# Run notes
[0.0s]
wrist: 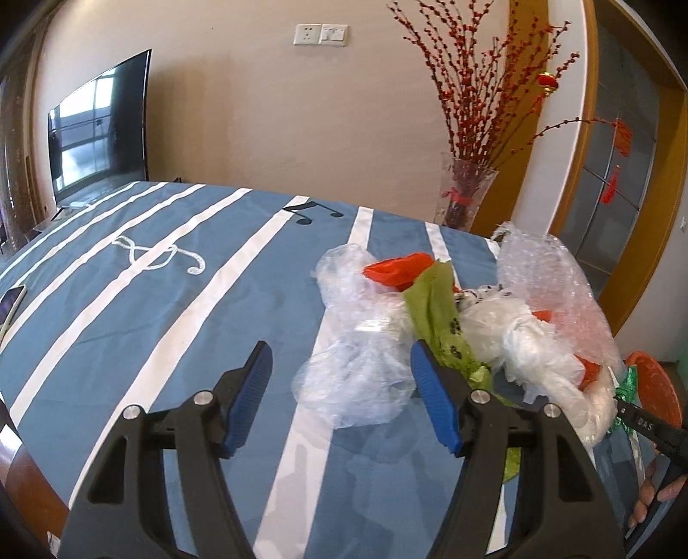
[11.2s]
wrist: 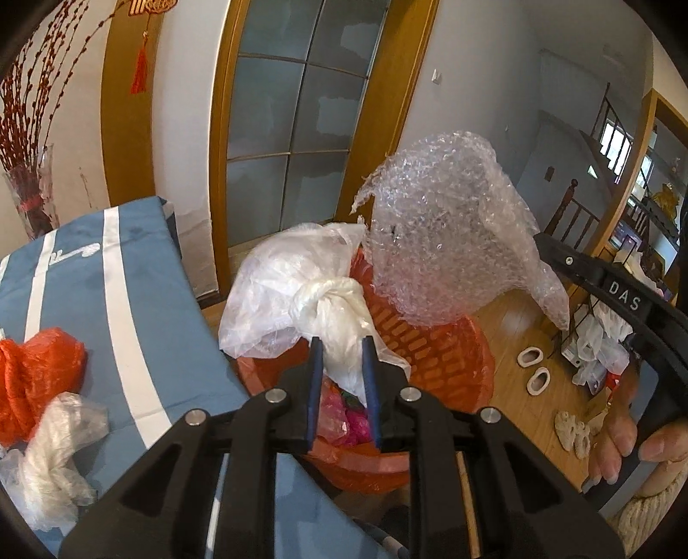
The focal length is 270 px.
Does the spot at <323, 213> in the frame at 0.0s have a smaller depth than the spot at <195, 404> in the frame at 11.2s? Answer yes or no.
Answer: no
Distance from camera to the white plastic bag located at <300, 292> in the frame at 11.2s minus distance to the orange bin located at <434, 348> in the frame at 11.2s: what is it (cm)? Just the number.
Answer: -21.7
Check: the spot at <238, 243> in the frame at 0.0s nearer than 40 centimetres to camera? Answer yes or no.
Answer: yes
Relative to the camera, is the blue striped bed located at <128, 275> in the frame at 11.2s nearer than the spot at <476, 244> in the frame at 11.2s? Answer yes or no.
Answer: no
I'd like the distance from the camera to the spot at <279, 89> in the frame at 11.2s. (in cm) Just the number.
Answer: 98.5
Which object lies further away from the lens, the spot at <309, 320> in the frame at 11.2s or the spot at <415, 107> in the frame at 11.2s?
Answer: spot at <415, 107> in the frame at 11.2s
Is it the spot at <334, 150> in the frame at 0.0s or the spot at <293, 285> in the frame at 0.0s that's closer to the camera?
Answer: spot at <293, 285> in the frame at 0.0s
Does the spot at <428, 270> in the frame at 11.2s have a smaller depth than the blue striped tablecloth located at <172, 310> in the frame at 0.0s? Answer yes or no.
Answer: yes
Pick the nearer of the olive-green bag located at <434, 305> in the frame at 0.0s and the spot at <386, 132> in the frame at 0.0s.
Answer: olive-green bag located at <434, 305> in the frame at 0.0s
